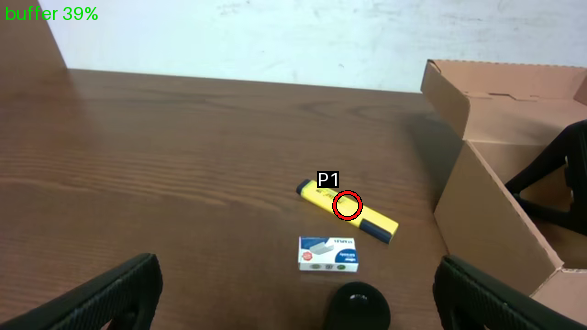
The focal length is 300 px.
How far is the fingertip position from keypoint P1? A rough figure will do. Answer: 0.23 metres.
